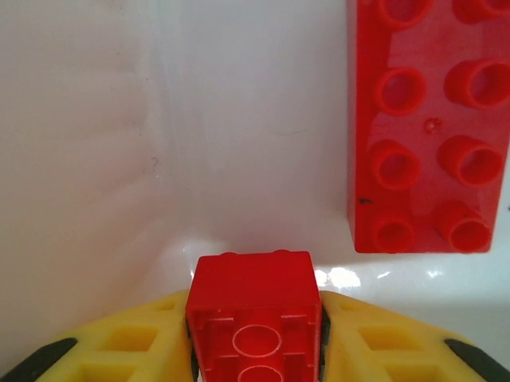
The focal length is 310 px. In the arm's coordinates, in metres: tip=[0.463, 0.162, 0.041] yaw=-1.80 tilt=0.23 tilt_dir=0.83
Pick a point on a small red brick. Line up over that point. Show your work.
Small red brick: at (251, 302)
Where the gripper would land: (259, 305)
Gap right in the image: about 0.000 m
Gap up in the image: about 0.011 m
Image right, in the arm's axes = (cos(yaw), sin(yaw)) = (cos(-1.80), sin(-1.80)) = (-0.227, -0.974)
Image up, in the arm's axes = (-sin(yaw), cos(yaw)) = (0.974, -0.227)
Move = gap right * image right + gap up * image up = 0.000 * (-0.227, -0.974) + 0.011 * (0.974, -0.227) = (0.011, -0.002) m
Target = tip + move = (0.463, 0.162) + (0.011, -0.002) = (0.474, 0.160) m
Distance to move = sqrt(0.011^2 + (-0.002)^2) = 0.011 m
Lined up before moving (within 0.02 m)? 0.011 < 0.02, so yes
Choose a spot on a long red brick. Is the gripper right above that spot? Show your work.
Long red brick: at (430, 119)
Where the gripper would land: (259, 305)
Gap right in the image: about 0.038 m
Gap up in the image: about 0.055 m
Image right, in the arm's axes = (cos(yaw), sin(yaw)) = (cos(-1.80), sin(-1.80)) = (-0.227, -0.974)
Image up, in the arm's axes = (-sin(yaw), cos(yaw)) = (0.974, -0.227)
Move = gap right * image right + gap up * image up = 0.038 * (-0.227, -0.974) + 0.055 * (0.974, -0.227) = (0.045, -0.049) m
Target = tip + move = (0.463, 0.162) + (0.045, -0.049) = (0.508, 0.113) m
Distance to move = sqrt(0.045^2 + (-0.049)^2) = 0.067 m
Lined up (within 0.02 m)? 0.067 >= 0.02, so no
